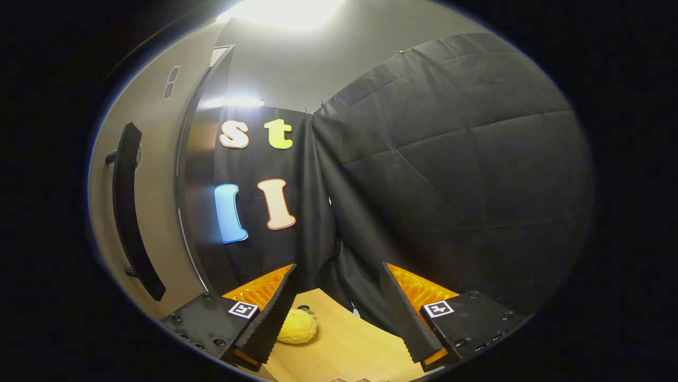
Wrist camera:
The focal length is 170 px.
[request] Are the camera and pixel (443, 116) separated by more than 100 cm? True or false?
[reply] False.
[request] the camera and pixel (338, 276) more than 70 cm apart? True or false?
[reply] True.
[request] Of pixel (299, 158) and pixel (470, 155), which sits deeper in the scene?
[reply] Pixel (299, 158).
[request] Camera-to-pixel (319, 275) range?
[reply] Roughly 89.6 cm.
